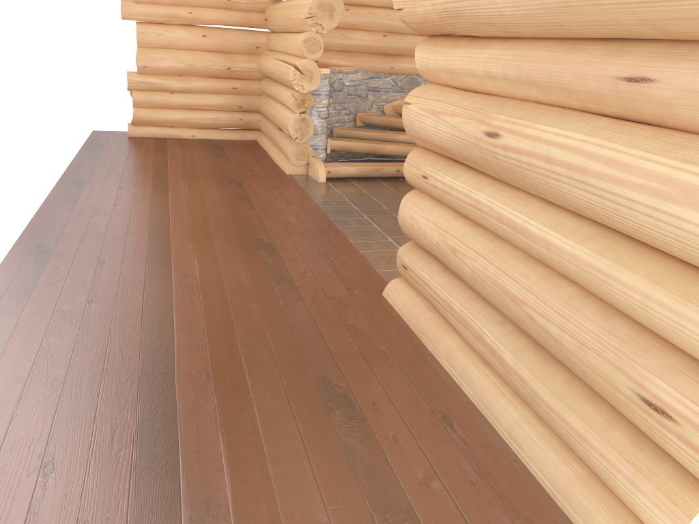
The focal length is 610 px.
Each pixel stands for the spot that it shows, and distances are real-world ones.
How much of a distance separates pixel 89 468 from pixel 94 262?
271cm

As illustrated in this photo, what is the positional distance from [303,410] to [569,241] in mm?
1604

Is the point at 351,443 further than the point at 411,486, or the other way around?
the point at 351,443

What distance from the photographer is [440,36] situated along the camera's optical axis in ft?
14.1

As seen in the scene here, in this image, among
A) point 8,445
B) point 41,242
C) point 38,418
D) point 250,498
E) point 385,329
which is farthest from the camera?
point 41,242

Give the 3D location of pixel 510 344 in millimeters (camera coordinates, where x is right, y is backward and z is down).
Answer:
(863, -3235, 440)

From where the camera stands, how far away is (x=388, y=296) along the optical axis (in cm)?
471

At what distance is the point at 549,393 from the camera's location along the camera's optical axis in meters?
2.87

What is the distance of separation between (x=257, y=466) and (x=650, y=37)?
2464 mm

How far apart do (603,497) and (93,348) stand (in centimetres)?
291

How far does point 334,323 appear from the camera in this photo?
14.0ft

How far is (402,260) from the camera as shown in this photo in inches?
182

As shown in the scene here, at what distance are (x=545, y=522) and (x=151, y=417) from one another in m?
1.94

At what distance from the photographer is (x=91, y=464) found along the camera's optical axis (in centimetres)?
272

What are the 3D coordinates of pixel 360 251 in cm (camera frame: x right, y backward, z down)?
(10, -578, -10)

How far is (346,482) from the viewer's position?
8.95 ft

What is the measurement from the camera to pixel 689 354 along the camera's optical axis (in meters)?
2.21

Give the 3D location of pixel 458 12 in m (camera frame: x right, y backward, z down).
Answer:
(0.64, -3.58, -1.48)

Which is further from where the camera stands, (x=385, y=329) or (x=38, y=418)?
(x=385, y=329)

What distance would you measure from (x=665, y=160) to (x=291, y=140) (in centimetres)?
736

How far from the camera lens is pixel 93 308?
4236 millimetres

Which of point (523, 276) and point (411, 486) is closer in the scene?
point (411, 486)

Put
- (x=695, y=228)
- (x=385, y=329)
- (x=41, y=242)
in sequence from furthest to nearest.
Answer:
(x=41, y=242), (x=385, y=329), (x=695, y=228)
